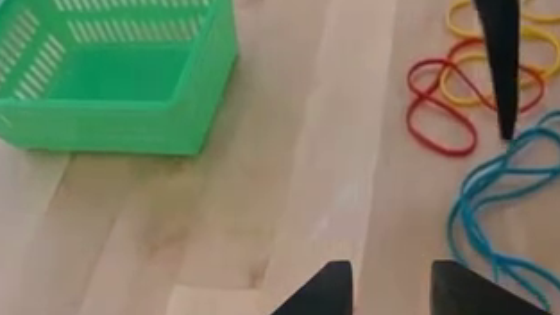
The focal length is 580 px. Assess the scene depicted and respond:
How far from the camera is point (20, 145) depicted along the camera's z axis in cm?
36.8

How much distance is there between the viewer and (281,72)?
36.3 cm

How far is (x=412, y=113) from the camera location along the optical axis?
318 millimetres

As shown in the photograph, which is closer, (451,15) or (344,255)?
(344,255)

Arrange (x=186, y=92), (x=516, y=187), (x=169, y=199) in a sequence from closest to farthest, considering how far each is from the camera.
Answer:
(x=516, y=187), (x=186, y=92), (x=169, y=199)

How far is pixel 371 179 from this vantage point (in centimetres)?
29.9

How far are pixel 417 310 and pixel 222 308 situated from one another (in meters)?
0.09

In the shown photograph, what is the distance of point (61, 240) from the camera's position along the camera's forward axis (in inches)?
12.90

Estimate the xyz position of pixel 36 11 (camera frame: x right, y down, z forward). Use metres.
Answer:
(-0.156, -0.093, 0.398)

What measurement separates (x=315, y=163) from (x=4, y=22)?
0.708 ft

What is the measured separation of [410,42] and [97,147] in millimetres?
195

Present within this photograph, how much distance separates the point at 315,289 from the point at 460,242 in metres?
0.19

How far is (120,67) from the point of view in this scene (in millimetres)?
399

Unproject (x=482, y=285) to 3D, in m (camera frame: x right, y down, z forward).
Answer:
(0.032, 0.020, 0.089)

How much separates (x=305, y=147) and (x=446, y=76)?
0.299 ft

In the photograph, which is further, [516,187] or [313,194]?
[313,194]

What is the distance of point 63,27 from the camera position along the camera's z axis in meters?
0.41

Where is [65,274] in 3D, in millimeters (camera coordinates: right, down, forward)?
(-112, 62, 313)

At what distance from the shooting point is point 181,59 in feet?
1.26

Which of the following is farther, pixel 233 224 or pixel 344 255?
pixel 233 224

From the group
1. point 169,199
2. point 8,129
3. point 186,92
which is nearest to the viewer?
point 186,92

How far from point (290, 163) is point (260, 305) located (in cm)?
8.2

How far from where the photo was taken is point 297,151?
1.059ft
